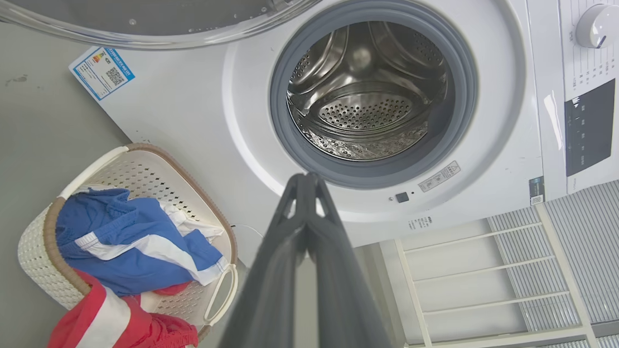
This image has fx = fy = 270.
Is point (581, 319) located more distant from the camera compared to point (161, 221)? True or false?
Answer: True.
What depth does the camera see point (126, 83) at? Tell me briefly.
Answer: 48.3 cm, roughly.
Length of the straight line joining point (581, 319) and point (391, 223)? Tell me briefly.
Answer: Somewhere around 165.6 cm.
